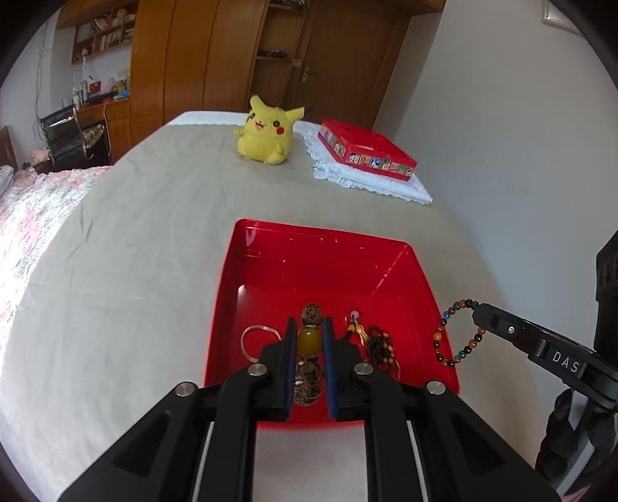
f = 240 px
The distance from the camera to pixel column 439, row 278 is 40 centimeters.
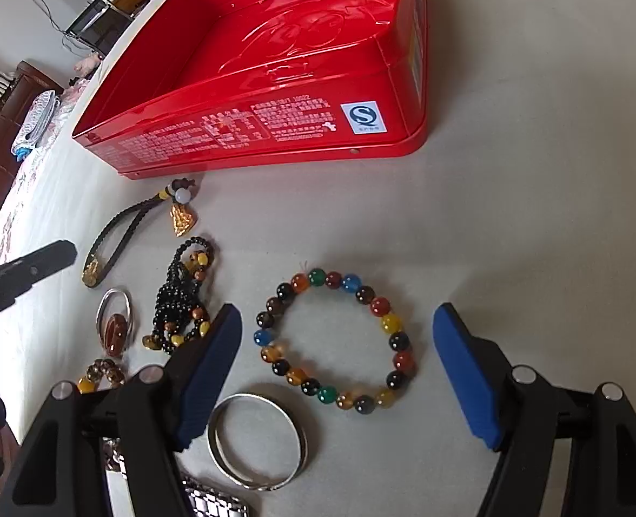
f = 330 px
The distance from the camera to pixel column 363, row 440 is 12 centimeters.
